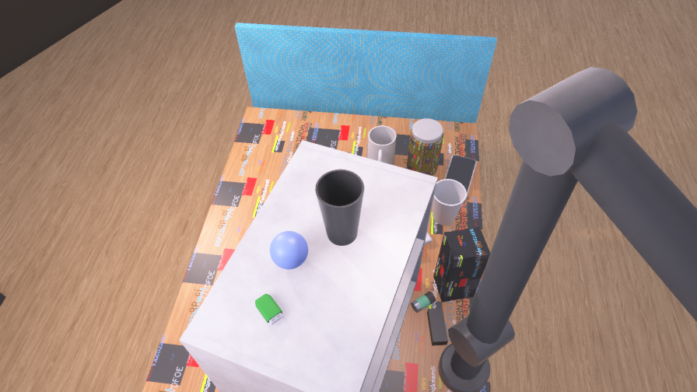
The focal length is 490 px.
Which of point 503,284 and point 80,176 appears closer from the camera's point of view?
point 503,284

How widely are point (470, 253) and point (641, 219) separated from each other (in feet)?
1.799

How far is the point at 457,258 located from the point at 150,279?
1.497m

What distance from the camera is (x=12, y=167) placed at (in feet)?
7.899

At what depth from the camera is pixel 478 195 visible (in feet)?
4.192

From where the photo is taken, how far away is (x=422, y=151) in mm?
1227

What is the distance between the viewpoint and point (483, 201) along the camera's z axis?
222.6 cm

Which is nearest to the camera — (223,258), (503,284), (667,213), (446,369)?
(667,213)

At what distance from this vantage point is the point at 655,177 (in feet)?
1.365

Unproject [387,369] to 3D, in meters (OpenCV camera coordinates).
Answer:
(0.079, 0.356, 1.005)

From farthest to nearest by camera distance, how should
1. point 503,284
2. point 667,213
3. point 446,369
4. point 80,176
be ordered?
point 80,176, point 446,369, point 503,284, point 667,213

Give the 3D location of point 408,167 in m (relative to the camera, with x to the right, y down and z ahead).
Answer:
(0.161, -0.077, 1.320)

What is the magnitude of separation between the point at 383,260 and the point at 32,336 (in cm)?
175.7

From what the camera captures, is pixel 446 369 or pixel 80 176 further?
pixel 80 176

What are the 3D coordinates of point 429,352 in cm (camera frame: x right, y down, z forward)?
(16.9, 33.0, 102.8)

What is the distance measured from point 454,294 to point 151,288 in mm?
1391

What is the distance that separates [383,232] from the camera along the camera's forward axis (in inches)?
30.38

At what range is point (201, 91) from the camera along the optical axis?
2728 mm

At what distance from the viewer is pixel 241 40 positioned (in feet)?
4.598

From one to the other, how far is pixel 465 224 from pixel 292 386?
0.718m

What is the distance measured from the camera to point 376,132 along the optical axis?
1.303 metres

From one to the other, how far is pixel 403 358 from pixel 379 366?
21.8 centimetres
